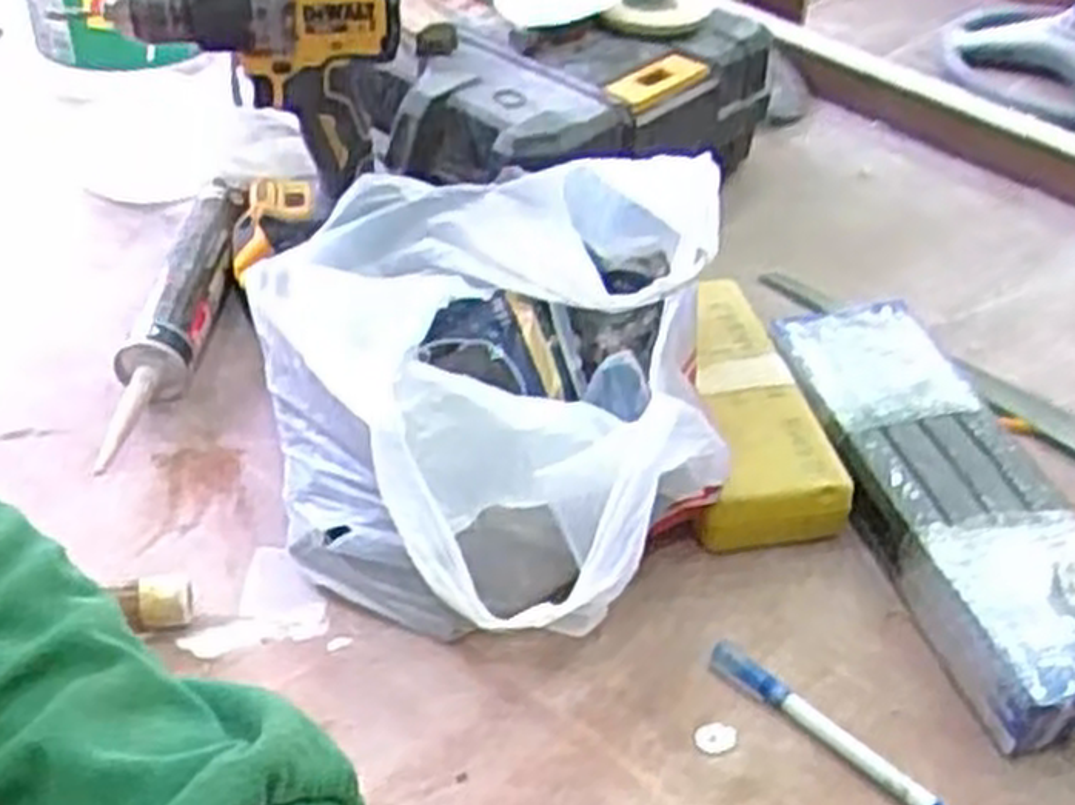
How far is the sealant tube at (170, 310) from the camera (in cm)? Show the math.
Edges: (242, 187), (98, 474)
Real size ≈ 22.2 cm
Size in the image = sqrt((242 - 98)^2 + (474 - 187)^2) = 321 px
Focal length ≈ 1220 px
Distance = focal length * real size / size in the image = 1220 * 22.2 / 321 = 84.4 cm
